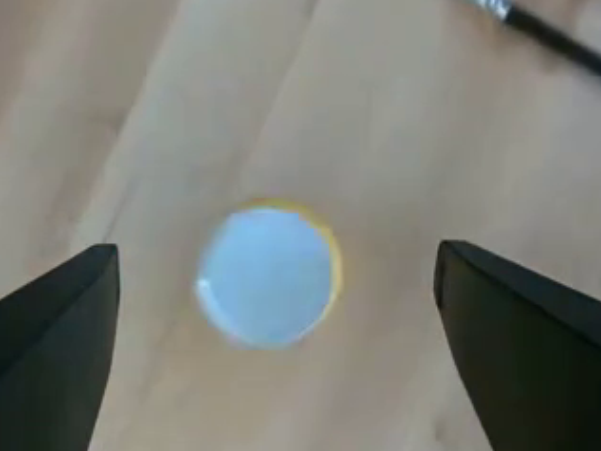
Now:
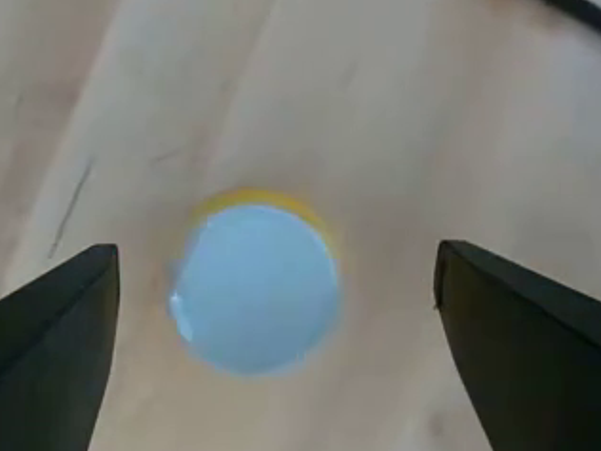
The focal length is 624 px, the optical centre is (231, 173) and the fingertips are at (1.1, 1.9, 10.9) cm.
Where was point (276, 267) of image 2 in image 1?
[284, 255]
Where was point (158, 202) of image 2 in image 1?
[195, 210]
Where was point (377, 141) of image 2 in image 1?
[390, 162]
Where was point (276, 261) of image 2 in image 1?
[285, 250]
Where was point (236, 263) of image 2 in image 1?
[254, 250]
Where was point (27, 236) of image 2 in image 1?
[76, 239]
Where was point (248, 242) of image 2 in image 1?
[263, 233]
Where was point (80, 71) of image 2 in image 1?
[130, 96]
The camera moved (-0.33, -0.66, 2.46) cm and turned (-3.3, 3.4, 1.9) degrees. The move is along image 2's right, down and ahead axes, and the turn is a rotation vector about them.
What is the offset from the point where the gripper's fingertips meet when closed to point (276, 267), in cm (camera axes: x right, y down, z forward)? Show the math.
In image 1: (284, 255)
Lens distortion: small
With the camera's turn undone = (284, 255) rotated by (3.3, -3.4, -1.9) degrees = (249, 217)
Shift in y = 217 - 267 = -50 px
Pixels from centre = 217 - 173 = 44 px
Depth = (focal length * move down - pixels from centre * move ahead) / shift = (624 * (-0.66) - 44 * 2.46) / (-50) = (-411.84 - 108.24) / (-50) = -520.08 / (-50) = 10.4 cm
Right of the camera = (x - centre x) * depth / focal length = (276 - 231) * 10.4 / 624 = 0.8 cm
Down from the camera = (y - centre y) * depth / focal length = (267 - 173) * 10.4 / 624 = 1.6 cm
Offset = (right, down, depth) - fingertips = (0.8, 1.6, 10.4) - (1.1, 1.9, 10.9) = (-0.3, -0.3, -0.5) cm
Is that point where the fingertips would close? yes
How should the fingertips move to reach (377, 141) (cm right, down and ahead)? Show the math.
In image 1: (390, 162)
Lens distortion: small
With the camera's turn undone = (390, 162) rotated by (3.3, -3.4, -1.9) degrees = (350, 122)
Shift in x = 350 - 377 = -27 px
Pixels from centre = 350 - 231 = 119 px
Depth = (focal length * move right - pixels from centre * move ahead) / shift = (624 * (-0.33) - 119 * 2.46) / (-27) = (-205.92 - 292.74) / (-27) = -498.66 / (-27) = 18.5 cm
Right of the camera = (x - centre x) * depth / focal length = (377 - 231) * 18.5 / 624 = 4.3 cm
Down from the camera = (y - centre y) * depth / focal length = (141 - 173) * 18.5 / 624 = -0.9 cm
Offset = (right, down, depth) - fingertips = (4.3, -0.9, 18.5) - (1.1, 1.9, 10.9) = (3.2, -2.8, 7.6) cm
Is that point where the fingertips would close? no
